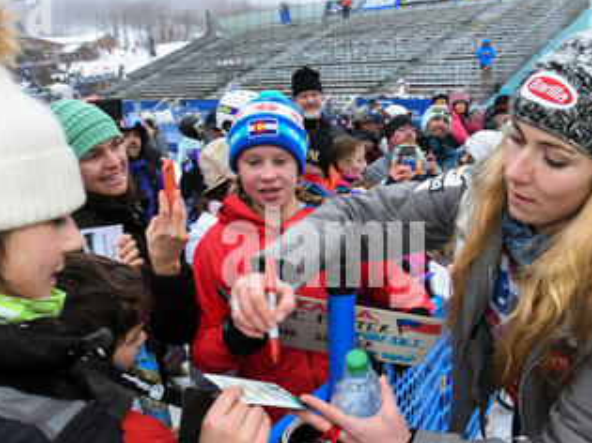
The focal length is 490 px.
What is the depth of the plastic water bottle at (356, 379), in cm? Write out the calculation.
Edges: (357, 348), (357, 417)
Real size ≈ 16.0 cm
Size in pixels = 417 − 348 = 69 px
Distance = focal length × real size / size in pixels = 490 × 16.0 / 69 = 113.6 cm
